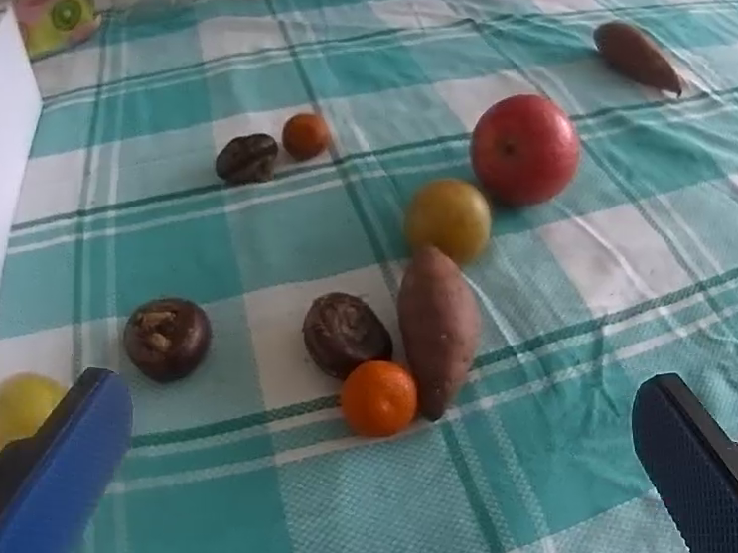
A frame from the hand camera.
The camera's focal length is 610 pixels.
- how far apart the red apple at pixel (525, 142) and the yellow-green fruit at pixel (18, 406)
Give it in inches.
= 11.7
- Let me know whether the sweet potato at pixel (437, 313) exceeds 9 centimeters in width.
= No.
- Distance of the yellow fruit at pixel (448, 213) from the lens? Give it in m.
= 0.320
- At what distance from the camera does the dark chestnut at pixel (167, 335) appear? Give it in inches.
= 10.9
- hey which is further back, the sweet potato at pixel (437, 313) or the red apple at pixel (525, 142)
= red apple
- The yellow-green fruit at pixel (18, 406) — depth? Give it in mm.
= 223
